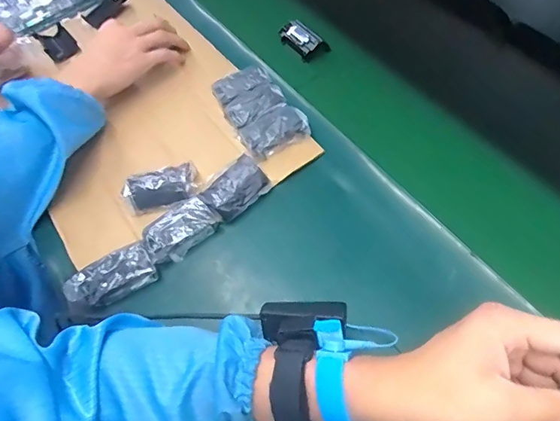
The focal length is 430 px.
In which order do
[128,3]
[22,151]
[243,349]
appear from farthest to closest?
[128,3] > [22,151] > [243,349]

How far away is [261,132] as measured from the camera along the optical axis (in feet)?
1.653

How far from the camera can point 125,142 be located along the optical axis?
22.64 inches

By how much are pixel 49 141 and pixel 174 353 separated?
1.022 feet

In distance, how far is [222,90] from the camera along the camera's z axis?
556 millimetres

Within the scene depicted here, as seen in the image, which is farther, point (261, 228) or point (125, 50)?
point (125, 50)

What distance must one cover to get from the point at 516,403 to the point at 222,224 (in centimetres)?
32.3

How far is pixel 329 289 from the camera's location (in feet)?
1.389

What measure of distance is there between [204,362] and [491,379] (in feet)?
0.634

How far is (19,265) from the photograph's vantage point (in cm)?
70.0

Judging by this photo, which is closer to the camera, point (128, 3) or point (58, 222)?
point (58, 222)

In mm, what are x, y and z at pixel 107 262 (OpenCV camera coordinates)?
(-172, 52, 444)

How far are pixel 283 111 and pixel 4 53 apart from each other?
404 mm

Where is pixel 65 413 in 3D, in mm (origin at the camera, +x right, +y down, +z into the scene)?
(-143, 136, 300)

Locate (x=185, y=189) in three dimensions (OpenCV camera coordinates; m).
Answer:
(-0.103, -0.023, 0.482)

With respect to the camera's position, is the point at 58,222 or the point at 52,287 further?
the point at 52,287

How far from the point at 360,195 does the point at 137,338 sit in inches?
10.30

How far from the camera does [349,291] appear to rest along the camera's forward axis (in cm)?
41.9

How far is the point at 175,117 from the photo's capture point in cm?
60.3

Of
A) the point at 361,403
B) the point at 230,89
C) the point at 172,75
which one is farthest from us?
the point at 172,75

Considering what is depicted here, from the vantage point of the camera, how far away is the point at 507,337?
0.263m

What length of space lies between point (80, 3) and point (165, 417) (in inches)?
28.71

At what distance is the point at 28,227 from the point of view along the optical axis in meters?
0.503
